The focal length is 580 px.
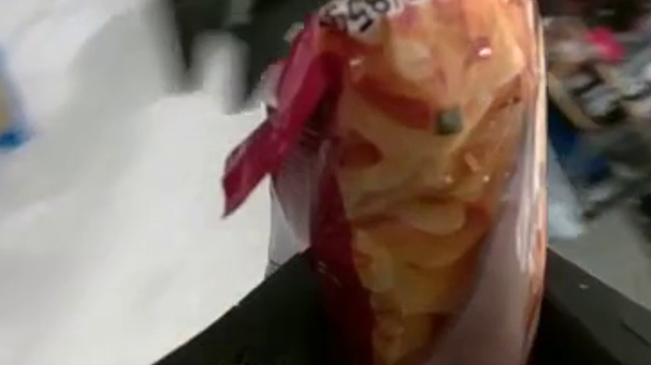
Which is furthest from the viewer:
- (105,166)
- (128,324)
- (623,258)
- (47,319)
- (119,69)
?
(623,258)

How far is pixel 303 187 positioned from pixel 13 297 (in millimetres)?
260

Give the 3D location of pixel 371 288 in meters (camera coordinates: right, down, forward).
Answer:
(0.006, 0.013, 0.072)

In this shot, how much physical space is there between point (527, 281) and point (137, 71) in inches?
16.80

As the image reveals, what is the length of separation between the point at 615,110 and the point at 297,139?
3837 millimetres

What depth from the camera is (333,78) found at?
70 millimetres

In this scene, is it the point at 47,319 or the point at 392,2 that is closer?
the point at 392,2

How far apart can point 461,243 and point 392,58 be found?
2.3 cm

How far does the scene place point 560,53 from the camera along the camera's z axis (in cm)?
345.4

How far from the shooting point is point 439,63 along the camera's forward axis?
0.215 ft

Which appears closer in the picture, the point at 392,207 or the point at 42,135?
the point at 392,207

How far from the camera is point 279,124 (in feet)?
0.249

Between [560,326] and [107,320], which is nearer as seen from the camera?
[560,326]

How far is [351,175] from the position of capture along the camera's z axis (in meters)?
0.070

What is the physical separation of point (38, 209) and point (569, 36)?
3633 millimetres

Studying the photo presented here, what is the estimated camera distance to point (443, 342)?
7.2 centimetres

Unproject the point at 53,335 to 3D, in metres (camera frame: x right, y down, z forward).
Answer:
(-0.132, 0.074, 0.292)

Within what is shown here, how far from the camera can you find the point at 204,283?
0.380 metres

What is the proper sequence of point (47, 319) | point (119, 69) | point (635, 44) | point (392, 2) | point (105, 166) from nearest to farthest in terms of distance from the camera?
point (392, 2)
point (47, 319)
point (105, 166)
point (119, 69)
point (635, 44)

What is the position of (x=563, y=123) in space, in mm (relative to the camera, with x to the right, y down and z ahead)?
(1501, -374, 3585)

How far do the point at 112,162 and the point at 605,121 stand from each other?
3.651 metres

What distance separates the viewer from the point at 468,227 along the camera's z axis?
68mm

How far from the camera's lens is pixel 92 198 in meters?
0.354
